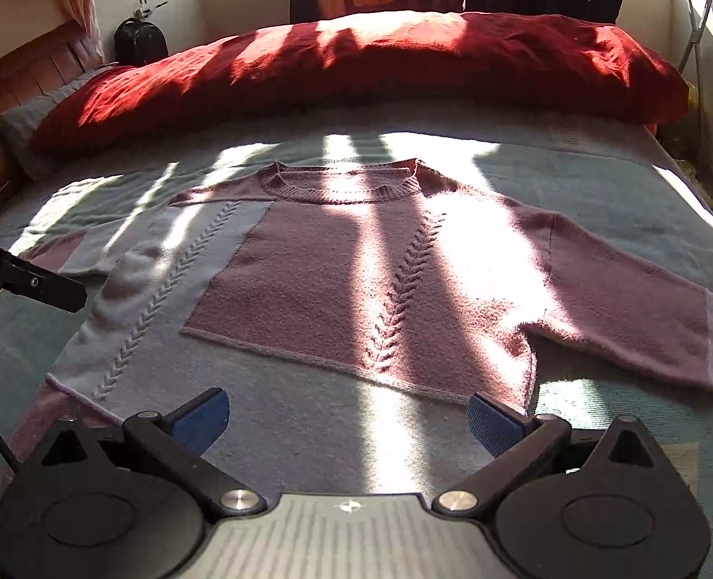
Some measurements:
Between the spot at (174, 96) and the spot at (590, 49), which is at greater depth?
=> the spot at (174, 96)
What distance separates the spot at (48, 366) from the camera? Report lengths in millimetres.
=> 306 millimeters
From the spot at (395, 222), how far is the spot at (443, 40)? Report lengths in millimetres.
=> 451 millimeters
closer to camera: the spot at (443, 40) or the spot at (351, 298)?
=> the spot at (351, 298)
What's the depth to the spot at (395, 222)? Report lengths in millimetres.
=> 360 millimeters
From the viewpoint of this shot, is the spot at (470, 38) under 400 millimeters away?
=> no
